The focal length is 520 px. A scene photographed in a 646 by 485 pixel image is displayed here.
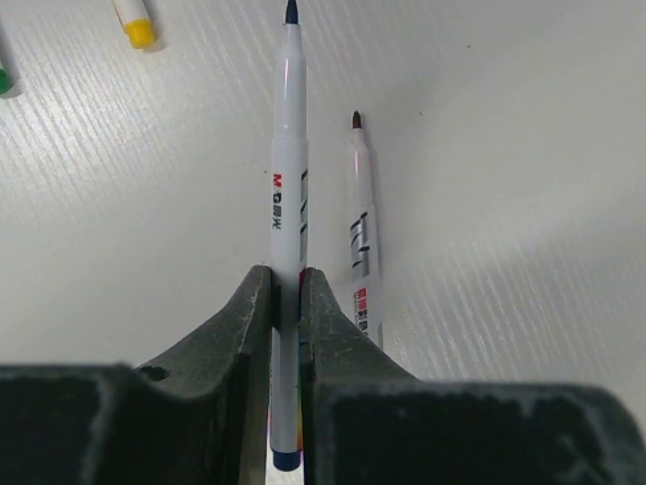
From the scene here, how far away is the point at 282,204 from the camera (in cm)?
12.9

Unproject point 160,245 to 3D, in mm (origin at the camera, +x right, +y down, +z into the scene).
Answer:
(-65, 1, 205)

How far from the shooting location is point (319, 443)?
0.109ft

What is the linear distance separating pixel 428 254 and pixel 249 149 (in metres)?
0.082

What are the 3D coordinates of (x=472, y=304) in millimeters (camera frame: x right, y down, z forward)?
(60, 25, 210)

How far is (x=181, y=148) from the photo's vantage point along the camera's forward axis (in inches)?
7.85

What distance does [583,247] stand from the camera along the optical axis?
8.15 inches

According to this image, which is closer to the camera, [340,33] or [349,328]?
[349,328]

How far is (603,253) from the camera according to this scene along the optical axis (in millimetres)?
207

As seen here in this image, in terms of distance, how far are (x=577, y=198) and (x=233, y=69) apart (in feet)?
0.473

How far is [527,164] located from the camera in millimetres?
202

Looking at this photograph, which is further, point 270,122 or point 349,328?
point 270,122

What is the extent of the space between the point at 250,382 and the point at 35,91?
179mm

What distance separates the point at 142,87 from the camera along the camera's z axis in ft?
0.643

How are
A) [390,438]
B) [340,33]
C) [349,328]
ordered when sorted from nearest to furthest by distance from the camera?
[390,438], [349,328], [340,33]

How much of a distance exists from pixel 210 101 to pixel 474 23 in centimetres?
10.6

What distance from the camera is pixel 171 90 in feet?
0.644

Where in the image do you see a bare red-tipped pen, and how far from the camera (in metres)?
[361, 227], 0.202 metres

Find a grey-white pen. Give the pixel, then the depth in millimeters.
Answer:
[288,148], 127 millimeters
